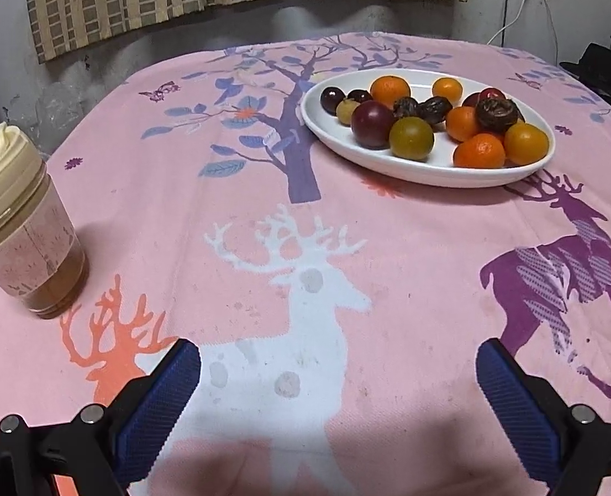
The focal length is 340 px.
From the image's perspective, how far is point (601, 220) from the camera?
0.691 ft

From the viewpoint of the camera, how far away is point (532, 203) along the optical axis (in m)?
0.233

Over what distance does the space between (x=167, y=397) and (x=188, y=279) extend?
0.416ft

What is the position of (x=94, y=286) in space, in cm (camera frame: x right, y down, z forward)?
(-15.1, 2.7, 20.8)

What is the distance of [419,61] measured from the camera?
1.618 feet

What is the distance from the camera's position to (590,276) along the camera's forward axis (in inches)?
6.98

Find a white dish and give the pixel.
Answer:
[337,137]

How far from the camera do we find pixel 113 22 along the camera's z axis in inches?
30.27

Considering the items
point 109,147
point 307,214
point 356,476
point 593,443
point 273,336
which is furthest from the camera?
point 109,147

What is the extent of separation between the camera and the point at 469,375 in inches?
5.88

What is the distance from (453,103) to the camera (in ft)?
1.139

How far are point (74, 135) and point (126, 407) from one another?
46.7cm

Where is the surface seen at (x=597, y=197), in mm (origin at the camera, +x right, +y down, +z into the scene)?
(273, -49, 231)

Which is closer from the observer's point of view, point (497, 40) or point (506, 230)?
point (506, 230)

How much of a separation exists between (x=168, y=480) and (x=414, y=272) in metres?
0.178

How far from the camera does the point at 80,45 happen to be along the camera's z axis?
743mm

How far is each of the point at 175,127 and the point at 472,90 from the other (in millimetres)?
361

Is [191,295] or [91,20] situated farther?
[91,20]
